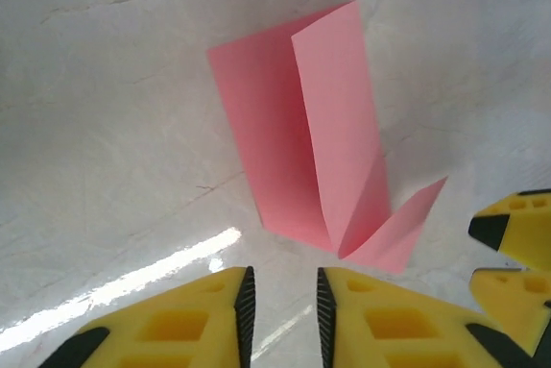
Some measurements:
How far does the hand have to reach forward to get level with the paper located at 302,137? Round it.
11 cm

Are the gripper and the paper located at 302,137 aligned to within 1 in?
Yep

